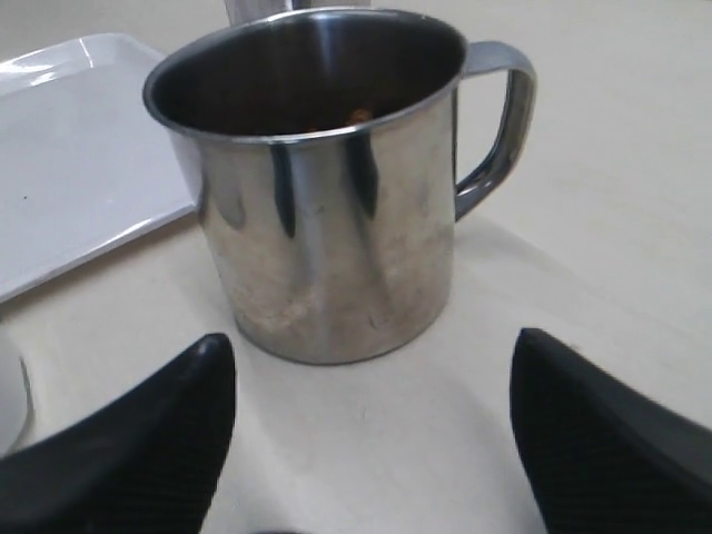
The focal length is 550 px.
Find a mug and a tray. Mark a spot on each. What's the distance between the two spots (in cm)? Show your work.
Mug: pixel (313, 117), depth ~ 19.5 cm
Tray: pixel (92, 178), depth ~ 26.4 cm
Difference in the image plane ~ 11.1 cm
Depth difference = 26.4 - 19.5 = 6.9 cm
Straight-line distance = sqrt(difference in the image plane**2 + depth difference**2) = sqrt(11.1**2 + 6.9**2) = 13.1 cm
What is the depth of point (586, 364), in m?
0.099
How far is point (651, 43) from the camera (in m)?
0.342
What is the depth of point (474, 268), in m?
0.194
